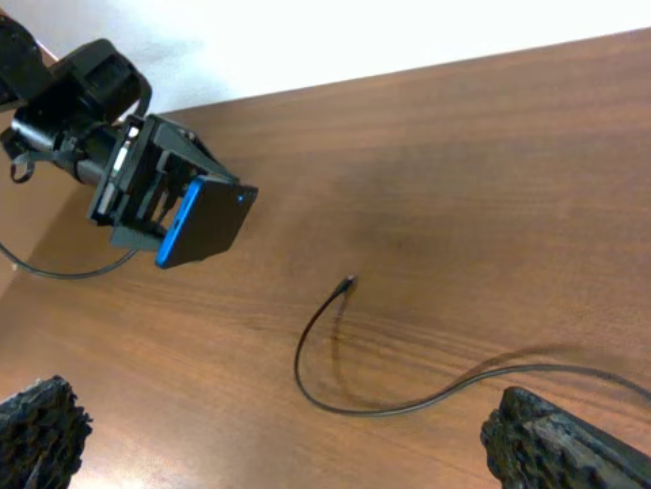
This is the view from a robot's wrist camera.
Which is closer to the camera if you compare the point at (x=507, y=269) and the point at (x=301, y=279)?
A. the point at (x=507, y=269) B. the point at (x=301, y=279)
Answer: A. the point at (x=507, y=269)
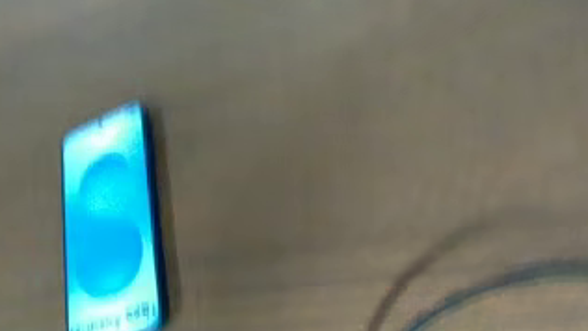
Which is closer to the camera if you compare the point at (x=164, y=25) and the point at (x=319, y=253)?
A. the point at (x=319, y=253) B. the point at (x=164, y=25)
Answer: A. the point at (x=319, y=253)
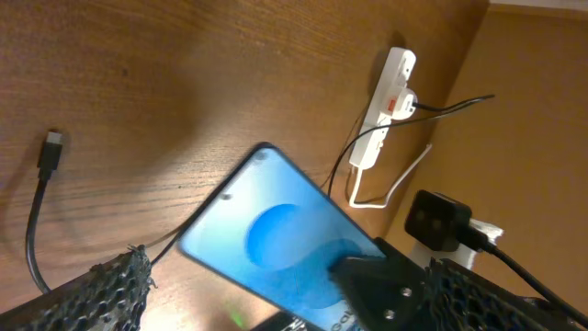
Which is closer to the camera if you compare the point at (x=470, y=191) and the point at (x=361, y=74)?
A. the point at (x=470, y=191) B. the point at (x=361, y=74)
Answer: B. the point at (x=361, y=74)
